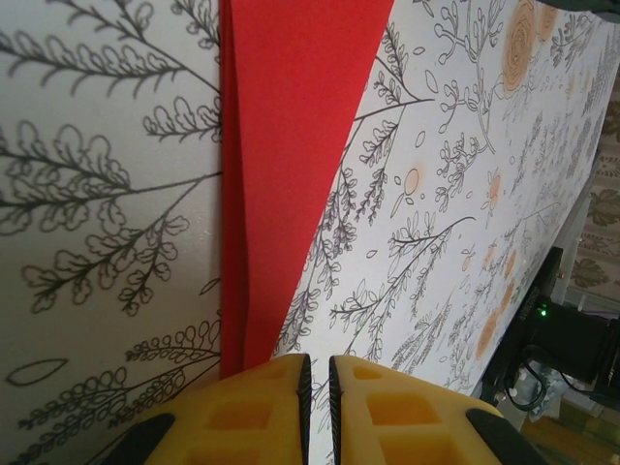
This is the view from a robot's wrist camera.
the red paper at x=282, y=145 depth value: 76 millimetres
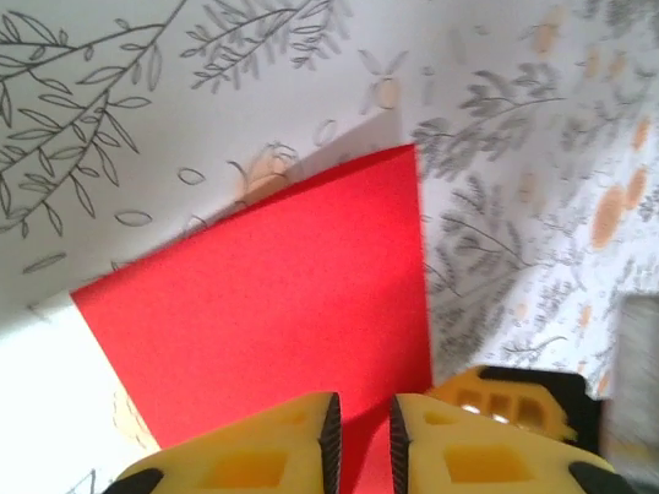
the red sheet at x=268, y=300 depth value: 134 millimetres
